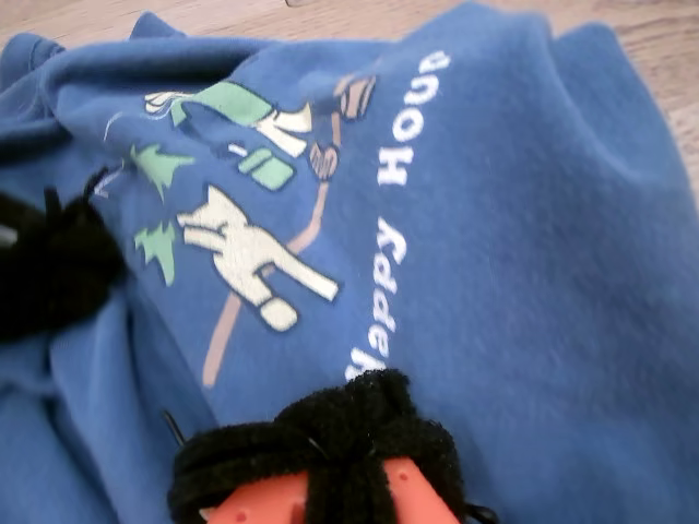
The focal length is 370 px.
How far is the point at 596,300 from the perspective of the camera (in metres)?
0.098

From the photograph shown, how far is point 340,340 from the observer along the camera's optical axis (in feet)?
0.361

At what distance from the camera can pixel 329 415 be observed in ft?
0.290

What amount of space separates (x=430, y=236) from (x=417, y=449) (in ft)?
0.185

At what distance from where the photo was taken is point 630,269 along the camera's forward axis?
0.095 metres

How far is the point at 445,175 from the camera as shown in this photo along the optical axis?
0.360 feet

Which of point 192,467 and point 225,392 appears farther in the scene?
point 225,392

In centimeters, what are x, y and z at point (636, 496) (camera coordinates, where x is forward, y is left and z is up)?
(8.9, -7.8, -5.8)

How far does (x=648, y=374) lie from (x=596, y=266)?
0.030 meters

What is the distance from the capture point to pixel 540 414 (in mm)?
98

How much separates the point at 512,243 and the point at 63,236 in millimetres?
153

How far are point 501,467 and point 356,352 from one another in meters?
0.048

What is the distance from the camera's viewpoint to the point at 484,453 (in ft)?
0.326

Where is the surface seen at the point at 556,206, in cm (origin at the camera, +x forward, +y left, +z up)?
(10.1, -6.5, 1.5)

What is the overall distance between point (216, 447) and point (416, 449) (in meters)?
0.045

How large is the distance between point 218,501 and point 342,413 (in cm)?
3.2

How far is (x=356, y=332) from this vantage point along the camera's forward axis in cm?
11.1

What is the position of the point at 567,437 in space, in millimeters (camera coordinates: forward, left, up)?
(96, -65, -46)

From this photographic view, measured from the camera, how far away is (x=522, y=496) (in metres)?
0.096
